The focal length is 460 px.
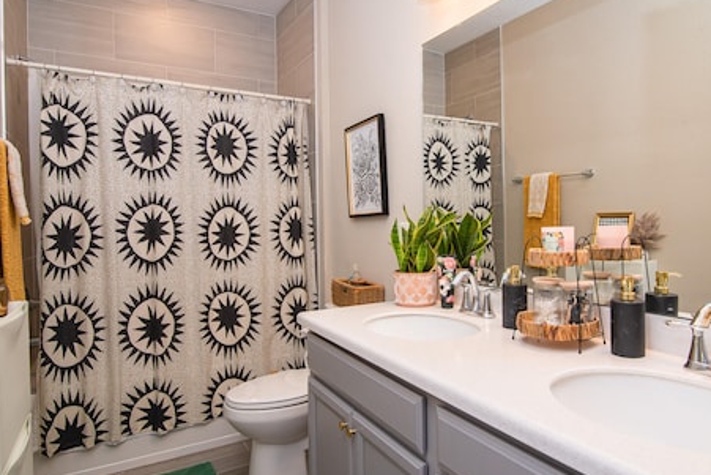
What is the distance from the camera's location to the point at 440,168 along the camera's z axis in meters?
1.76

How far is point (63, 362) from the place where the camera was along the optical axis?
2287mm

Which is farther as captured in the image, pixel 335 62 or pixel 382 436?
pixel 335 62

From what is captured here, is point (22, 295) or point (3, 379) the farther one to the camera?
point (22, 295)

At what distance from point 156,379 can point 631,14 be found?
2.51 meters

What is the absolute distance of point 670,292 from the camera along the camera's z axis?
1.02 m

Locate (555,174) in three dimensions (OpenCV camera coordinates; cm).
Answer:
(59, -19, 131)

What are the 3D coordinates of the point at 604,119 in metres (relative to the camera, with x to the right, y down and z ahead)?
(0.66, -0.31, 1.15)

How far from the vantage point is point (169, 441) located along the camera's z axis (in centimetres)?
251

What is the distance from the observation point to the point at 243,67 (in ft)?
10.5

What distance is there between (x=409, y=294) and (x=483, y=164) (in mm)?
555

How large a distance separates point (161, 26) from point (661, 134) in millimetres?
2937

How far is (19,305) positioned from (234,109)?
134 cm

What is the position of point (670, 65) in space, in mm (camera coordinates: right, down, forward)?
(734, -400, 998)

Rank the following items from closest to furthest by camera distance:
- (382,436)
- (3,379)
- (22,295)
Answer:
(382,436) < (3,379) < (22,295)

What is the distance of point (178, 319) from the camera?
2.48 metres

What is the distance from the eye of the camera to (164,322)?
246 cm

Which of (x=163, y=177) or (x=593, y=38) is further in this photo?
(x=163, y=177)

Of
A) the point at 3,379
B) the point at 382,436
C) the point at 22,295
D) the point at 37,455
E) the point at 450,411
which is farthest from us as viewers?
the point at 37,455

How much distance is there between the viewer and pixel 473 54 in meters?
1.60

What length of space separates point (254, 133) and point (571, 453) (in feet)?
7.64

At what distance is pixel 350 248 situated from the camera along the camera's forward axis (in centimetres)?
247

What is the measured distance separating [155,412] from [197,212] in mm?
1025
